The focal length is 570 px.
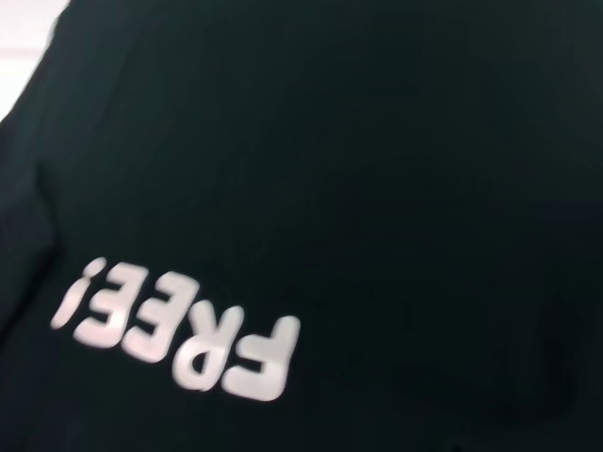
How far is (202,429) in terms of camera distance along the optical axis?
30.0 centimetres

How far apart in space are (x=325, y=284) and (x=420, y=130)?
10.8 cm

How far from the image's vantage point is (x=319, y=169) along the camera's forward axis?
0.35m

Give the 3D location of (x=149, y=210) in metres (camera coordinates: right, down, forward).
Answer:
(-0.108, -0.011, 0.390)

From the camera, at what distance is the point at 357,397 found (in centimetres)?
27.8

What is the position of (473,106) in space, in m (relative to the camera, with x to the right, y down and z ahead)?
(0.096, -0.070, 0.332)

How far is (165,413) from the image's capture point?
313 millimetres

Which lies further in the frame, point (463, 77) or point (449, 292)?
point (463, 77)

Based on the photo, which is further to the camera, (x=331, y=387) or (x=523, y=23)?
(x=523, y=23)

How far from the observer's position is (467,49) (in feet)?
1.16

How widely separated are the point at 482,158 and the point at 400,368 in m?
0.12

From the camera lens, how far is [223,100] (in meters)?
0.41

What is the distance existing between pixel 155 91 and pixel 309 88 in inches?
5.30

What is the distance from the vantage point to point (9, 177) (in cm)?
45.7

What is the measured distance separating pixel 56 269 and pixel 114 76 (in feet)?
0.58

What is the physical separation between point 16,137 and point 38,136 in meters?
0.02

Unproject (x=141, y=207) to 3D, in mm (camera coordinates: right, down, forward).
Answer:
(-114, -13, 394)

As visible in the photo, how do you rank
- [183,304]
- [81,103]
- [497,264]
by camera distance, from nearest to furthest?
[497,264], [183,304], [81,103]

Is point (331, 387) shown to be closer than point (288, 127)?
Yes

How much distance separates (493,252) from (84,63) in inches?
15.43

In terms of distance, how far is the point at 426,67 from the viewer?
1.176 feet

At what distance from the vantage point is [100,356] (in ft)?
1.14

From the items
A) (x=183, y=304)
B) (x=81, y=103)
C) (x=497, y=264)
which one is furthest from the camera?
(x=81, y=103)
